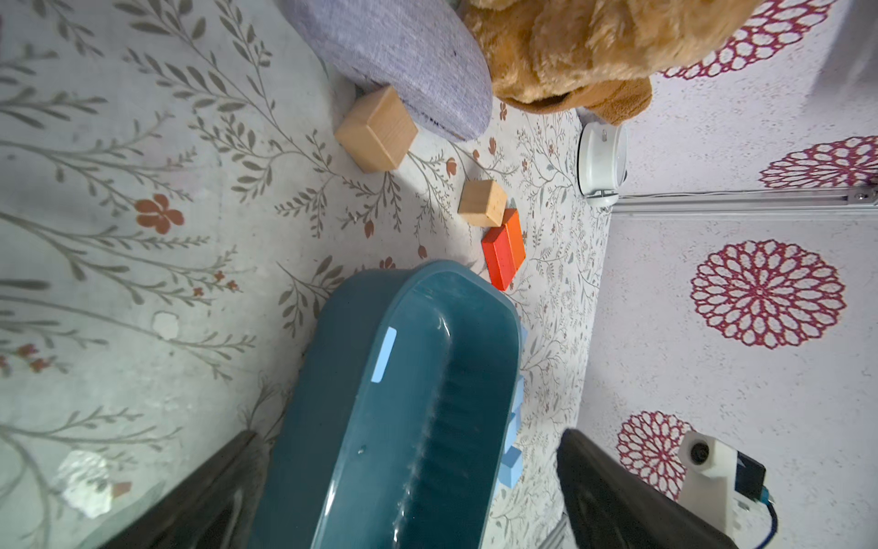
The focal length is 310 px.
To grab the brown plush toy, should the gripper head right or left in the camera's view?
Right.
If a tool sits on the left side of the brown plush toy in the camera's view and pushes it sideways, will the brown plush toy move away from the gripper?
Yes.
